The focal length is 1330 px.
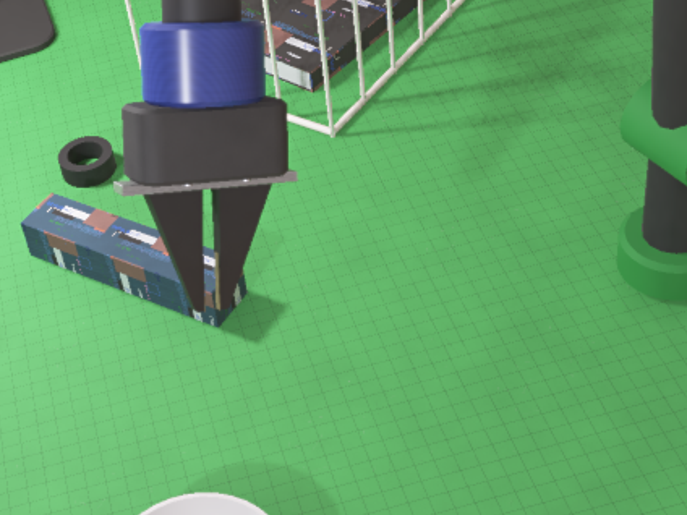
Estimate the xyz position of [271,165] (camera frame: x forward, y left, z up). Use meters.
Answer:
(0.734, 0.040, 0.051)

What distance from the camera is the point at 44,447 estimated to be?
0.93 metres

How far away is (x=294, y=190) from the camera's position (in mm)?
1109

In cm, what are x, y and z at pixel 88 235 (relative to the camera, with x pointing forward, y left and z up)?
(103.3, 20.0, 1.7)

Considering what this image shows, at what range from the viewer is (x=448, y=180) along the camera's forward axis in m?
1.10

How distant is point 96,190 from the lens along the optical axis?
1131mm

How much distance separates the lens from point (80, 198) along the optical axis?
112.5cm

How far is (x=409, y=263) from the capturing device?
3.398 feet

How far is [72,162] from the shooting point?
3.779 ft

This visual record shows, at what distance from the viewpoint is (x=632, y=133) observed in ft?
3.03

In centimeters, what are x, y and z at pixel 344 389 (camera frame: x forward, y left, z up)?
(94.9, 0.0, -9.3)

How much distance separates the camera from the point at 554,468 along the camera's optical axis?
0.89 m
